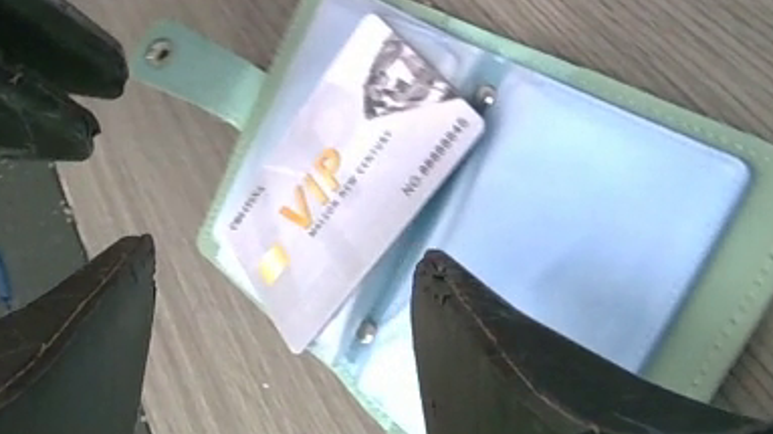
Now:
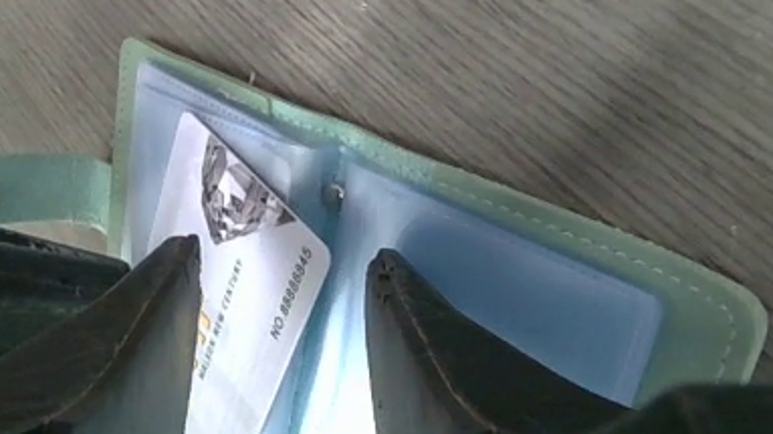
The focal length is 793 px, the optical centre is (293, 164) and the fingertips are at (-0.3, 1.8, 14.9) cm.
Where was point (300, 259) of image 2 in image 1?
[454, 128]
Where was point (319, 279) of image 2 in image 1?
[468, 144]
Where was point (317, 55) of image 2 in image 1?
out of view
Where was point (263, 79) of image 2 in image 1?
[437, 6]
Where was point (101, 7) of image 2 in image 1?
out of view
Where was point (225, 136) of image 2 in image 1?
[404, 34]
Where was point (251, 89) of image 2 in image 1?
[429, 8]
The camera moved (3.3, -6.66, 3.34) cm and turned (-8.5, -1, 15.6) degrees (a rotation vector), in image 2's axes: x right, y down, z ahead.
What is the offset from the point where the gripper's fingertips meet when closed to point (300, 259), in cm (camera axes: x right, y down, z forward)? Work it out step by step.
In image 1: (454, 128)
Lens distortion: small
With the camera's turn undone = (454, 128) rotated by (8.5, 1, -15.6) degrees = (440, -36)
Shift in y = -36 - 259 = -295 px
Pixels from centre = -36 - 164 = -200 px
Depth = (focal length * move down - pixels from centre * move ahead) / shift = (793 * (-6.66) - (-200) * 3.34) / (-295) = (-5281.38 - (-668)) / (-295) = -4613.38 / (-295) = 15.6 cm
Right of the camera = (x - centre x) * depth / focal length = (300 - 293) * 15.6 / 793 = 0.1 cm
Down from the camera = (y - centre y) * depth / focal length = (259 - 164) * 15.6 / 793 = 1.9 cm
Offset = (right, down, depth) - fingertips = (0.1, 1.9, 15.6) - (-0.3, 1.8, 14.9) = (0.4, 0.1, 0.7) cm
Would closing now pinch that exact spot? yes
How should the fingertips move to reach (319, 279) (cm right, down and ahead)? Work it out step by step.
In image 1: (468, 144)
Lens distortion: small
With the camera's turn undone = (468, 144) rotated by (8.5, 1, -15.6) degrees = (458, -24)
Shift in y = -24 - 279 = -303 px
Pixels from centre = -24 - 164 = -188 px
Depth = (focal length * move down - pixels from centre * move ahead) / shift = (793 * (-6.66) - (-188) * 3.34) / (-303) = (-5281.38 - (-627.92)) / (-303) = -4653.46 / (-303) = 15.4 cm
Right of the camera = (x - centre x) * depth / focal length = (319 - 293) * 15.4 / 793 = 0.5 cm
Down from the camera = (y - centre y) * depth / focal length = (279 - 164) * 15.4 / 793 = 2.2 cm
Offset = (right, down, depth) - fingertips = (0.5, 2.2, 15.4) - (-0.3, 1.8, 14.9) = (0.8, 0.4, 0.5) cm
Would closing now pinch that exact spot? yes
